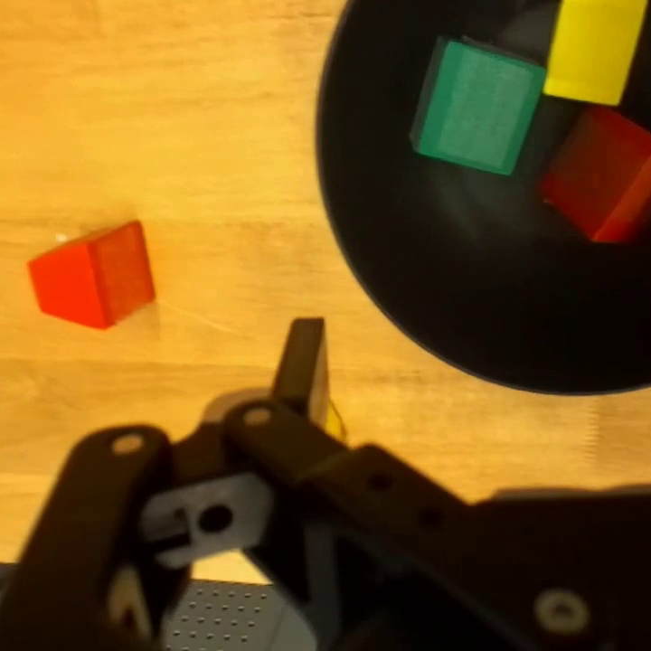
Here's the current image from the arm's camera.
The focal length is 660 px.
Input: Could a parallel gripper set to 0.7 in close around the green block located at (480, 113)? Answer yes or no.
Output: no
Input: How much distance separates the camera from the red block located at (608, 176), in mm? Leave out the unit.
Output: 247
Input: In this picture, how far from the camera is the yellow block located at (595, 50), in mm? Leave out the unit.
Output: 229
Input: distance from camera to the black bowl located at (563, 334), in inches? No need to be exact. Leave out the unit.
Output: 10
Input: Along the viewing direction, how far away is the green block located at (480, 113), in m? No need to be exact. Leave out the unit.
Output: 0.24
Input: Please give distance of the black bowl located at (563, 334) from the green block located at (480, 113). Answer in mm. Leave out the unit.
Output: 88
